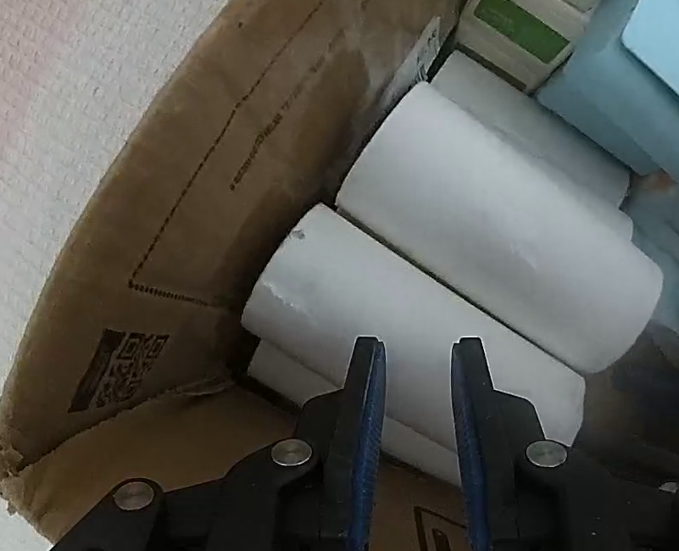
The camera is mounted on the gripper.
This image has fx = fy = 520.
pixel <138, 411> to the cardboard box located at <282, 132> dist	79 millimeters
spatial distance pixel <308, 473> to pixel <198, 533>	20 millimeters
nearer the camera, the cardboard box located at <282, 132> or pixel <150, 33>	The cardboard box located at <282, 132>
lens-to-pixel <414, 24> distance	156 millimeters
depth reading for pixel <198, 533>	71 millimeters
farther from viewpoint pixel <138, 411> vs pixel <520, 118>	Pixel <520, 118>
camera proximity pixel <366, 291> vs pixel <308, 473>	Pixel <308, 473>
